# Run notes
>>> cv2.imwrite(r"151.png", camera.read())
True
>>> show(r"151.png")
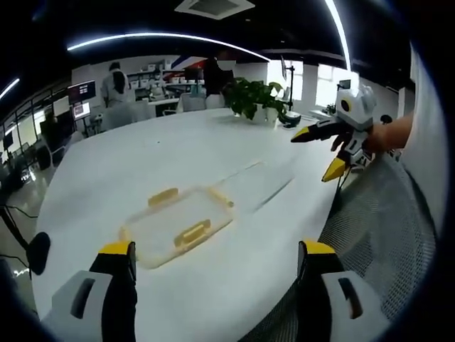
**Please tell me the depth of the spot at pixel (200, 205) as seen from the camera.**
approx. 10.7 inches

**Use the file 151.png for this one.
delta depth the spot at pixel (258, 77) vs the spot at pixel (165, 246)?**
approx. 188.8 inches

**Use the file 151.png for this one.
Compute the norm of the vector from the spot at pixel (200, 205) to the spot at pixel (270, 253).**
approx. 5.9 inches

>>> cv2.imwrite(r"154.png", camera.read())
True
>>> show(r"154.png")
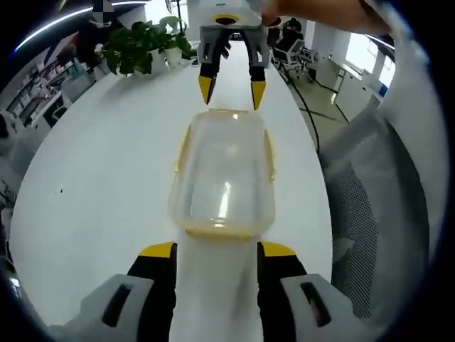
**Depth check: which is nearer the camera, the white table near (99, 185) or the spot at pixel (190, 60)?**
the white table near (99, 185)

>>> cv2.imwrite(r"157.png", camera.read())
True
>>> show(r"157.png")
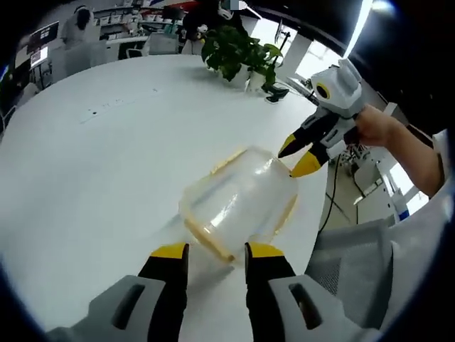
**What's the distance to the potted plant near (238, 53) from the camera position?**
approx. 18.5 inches

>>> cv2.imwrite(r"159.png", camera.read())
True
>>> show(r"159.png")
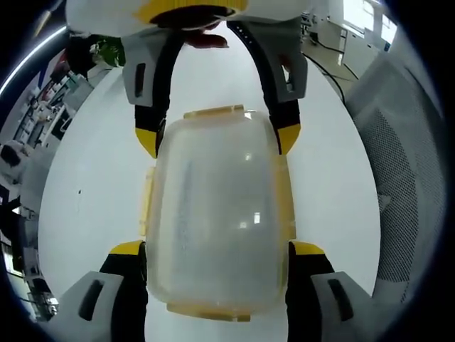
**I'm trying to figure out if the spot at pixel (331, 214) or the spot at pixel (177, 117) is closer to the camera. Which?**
the spot at pixel (331, 214)

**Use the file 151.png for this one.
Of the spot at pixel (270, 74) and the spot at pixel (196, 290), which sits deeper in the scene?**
the spot at pixel (270, 74)

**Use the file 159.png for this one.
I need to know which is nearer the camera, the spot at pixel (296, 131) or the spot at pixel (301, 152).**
the spot at pixel (296, 131)

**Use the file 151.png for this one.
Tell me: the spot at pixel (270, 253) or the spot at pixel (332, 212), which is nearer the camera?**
the spot at pixel (270, 253)

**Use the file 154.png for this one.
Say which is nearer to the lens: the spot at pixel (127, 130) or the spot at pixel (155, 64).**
the spot at pixel (127, 130)

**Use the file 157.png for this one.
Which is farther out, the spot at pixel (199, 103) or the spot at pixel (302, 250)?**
the spot at pixel (199, 103)

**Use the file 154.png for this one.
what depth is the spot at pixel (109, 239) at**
approx. 6.9 inches

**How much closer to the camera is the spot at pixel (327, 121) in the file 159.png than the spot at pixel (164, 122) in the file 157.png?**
4.5 inches

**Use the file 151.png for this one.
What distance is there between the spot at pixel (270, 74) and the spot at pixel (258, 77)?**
approx. 22.2 inches

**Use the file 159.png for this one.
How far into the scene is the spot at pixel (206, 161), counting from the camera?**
approx. 5.9 inches

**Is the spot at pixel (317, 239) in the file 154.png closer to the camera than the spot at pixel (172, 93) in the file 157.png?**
yes

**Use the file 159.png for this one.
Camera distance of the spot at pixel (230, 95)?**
approx. 10.0 inches

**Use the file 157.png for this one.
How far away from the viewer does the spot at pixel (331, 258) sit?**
approx. 8.7 inches

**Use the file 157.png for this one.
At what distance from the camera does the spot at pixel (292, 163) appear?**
approx. 14.9 inches

